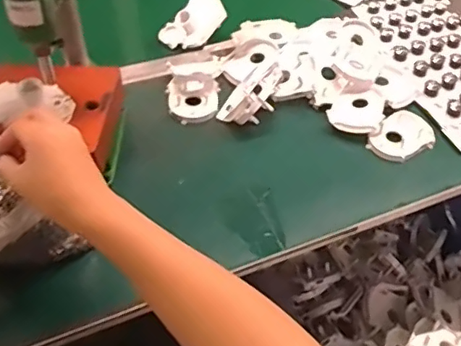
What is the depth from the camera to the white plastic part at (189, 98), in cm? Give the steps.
Opposite edges: (167, 98), (219, 98)
Physical span parallel to the image plane ≈ 7.1 cm
Span in pixels = 219 − 167 = 52 px
Focal length ≈ 550 px
Distance = focal length × physical span / span in pixels = 550 × 7.1 / 52 = 75.1 cm
